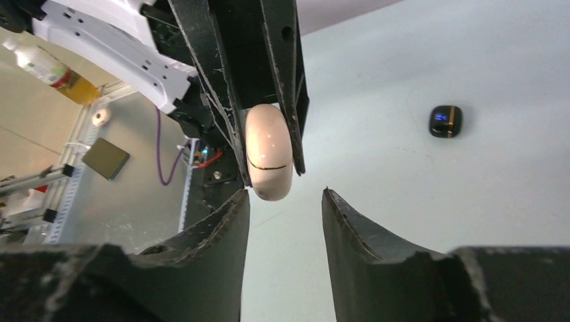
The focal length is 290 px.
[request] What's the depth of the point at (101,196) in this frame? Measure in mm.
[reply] The z-distance from the camera to the point at (101,196) is 655 mm.
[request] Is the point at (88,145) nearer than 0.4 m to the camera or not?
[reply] no
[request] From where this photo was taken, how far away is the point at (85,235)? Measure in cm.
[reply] In camera coordinates, the point at (85,235) has a depth of 61.5 cm.
